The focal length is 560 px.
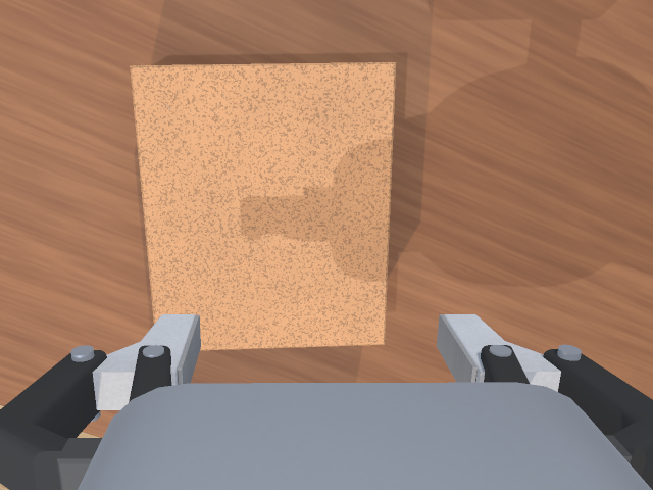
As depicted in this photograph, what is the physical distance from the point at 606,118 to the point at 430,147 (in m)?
0.087

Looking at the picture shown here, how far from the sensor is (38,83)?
0.249 m

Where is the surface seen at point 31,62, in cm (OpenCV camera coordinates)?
(-13.4, -8.3, 24.7)

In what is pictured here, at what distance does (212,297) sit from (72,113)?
0.357 feet

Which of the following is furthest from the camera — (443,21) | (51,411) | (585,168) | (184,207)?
(585,168)

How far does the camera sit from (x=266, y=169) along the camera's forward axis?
231 mm

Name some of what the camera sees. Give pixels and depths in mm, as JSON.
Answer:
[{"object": "box", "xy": [268, 199], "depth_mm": 235}]

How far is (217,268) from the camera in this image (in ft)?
0.793

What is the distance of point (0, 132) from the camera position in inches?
9.99

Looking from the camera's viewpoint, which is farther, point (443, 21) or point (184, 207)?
point (443, 21)

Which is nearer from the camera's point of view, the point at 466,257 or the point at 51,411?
the point at 51,411

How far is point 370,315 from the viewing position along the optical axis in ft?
0.839

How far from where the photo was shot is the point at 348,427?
0.223 feet

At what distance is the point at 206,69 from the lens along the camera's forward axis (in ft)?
0.712

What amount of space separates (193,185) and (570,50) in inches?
7.34

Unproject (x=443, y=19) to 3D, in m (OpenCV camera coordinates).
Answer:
(0.053, -0.103, 0.260)

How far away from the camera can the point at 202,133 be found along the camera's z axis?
224 millimetres

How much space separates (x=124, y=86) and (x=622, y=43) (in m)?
0.233
